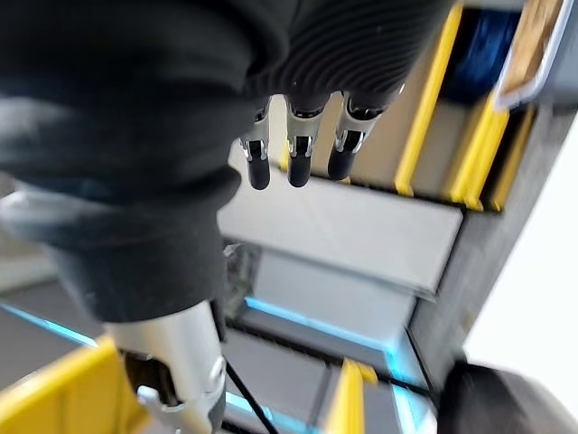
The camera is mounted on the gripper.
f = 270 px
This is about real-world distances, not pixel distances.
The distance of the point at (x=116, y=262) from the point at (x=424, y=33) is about 7.8 cm.
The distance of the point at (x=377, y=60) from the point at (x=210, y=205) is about 4.9 cm.
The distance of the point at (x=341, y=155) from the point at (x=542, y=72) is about 128.5 cm.
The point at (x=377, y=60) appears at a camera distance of 6.0 cm.
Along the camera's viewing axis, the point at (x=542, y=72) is 92.9 cm out.
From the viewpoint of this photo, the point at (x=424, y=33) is 5.6 cm away.
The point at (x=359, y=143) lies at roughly 14.1 cm from the camera.
